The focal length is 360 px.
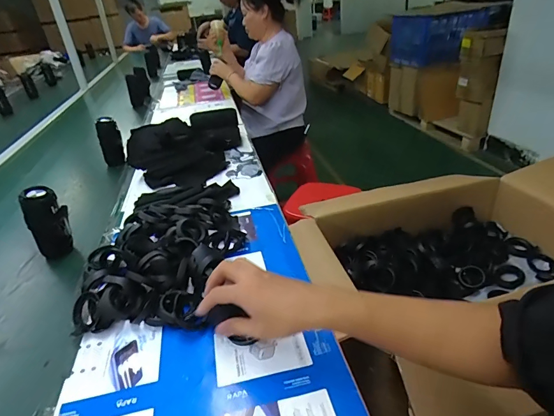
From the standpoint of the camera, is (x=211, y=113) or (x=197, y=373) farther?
(x=211, y=113)

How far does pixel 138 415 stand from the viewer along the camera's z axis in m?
0.45

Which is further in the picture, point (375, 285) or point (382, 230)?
point (382, 230)

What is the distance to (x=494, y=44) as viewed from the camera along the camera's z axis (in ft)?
7.76

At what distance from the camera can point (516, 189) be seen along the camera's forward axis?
3.153ft

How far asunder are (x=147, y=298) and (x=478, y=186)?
87.5cm

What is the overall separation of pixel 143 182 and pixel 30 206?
32.6cm

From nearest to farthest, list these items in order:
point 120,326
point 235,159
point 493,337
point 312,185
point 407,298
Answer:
point 493,337
point 407,298
point 120,326
point 235,159
point 312,185

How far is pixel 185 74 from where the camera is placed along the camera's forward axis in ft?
7.76

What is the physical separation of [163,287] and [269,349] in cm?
21.0

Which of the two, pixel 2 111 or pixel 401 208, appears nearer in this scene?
pixel 401 208

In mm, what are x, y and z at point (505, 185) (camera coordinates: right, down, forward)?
(612, -61, 965)

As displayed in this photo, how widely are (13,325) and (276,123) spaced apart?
1458 mm

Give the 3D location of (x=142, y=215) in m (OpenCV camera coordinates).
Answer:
(-0.277, 0.015, 0.744)

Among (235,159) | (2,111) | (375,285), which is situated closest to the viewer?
(375,285)

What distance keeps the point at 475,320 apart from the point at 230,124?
976 mm

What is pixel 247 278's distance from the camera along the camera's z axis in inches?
18.30

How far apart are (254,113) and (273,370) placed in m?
1.54

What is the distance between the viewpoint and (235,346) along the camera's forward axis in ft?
1.72

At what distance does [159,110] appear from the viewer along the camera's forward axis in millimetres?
1767

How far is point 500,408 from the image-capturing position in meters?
0.56

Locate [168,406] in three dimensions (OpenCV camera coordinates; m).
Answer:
(-0.136, 0.248, 0.454)

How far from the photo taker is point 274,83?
1.72m
